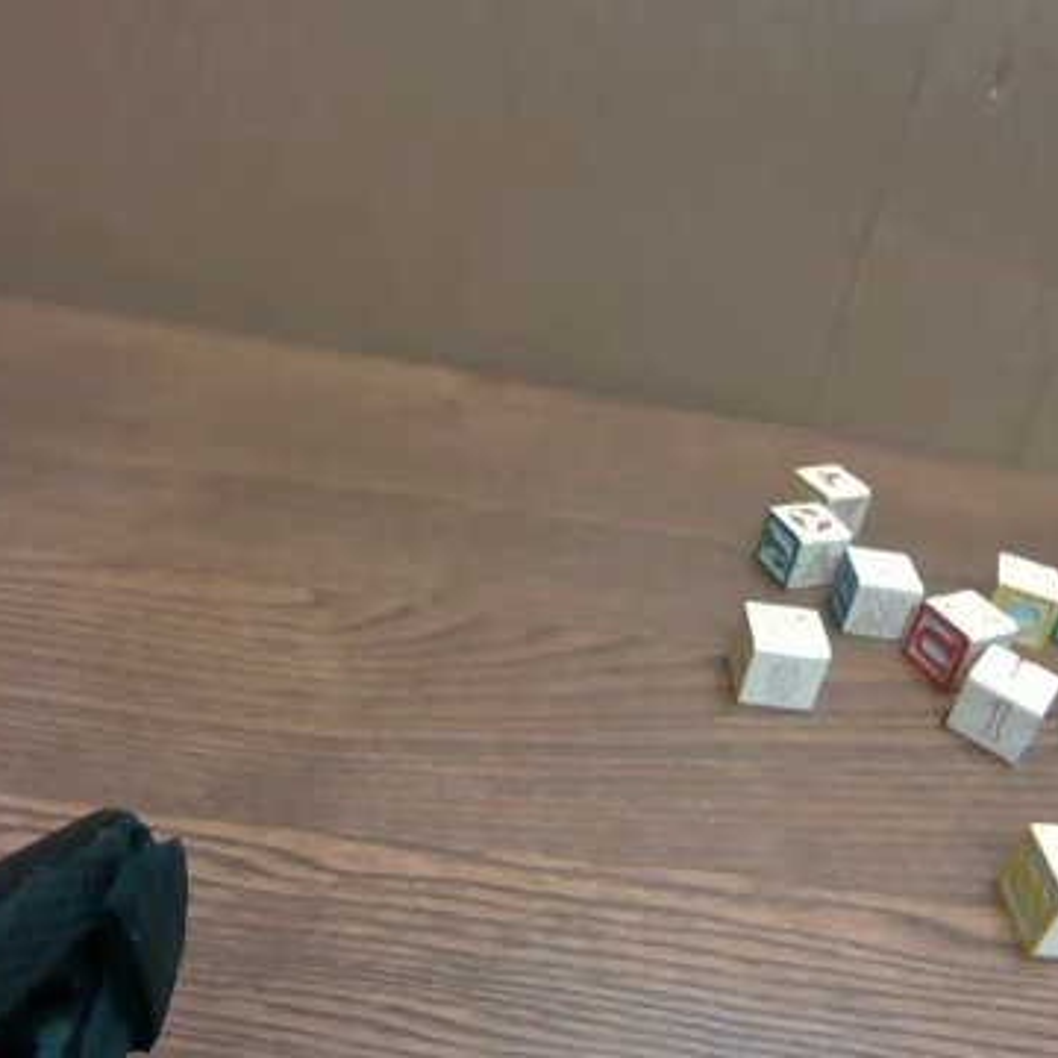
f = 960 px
Would you mind estimating how wide the red-faced cube @ (962, 621) is? I need it in millimeters.
39 mm

Estimate the distance between the camera and the animal cube @ (780, 650). I need it in millimeters.
361 mm

Could you tell me the width of the line-drawing cube @ (877, 583)? I need it in millimeters.
35 mm

Width of the animal cube @ (780, 650) greater than 20 mm?
yes

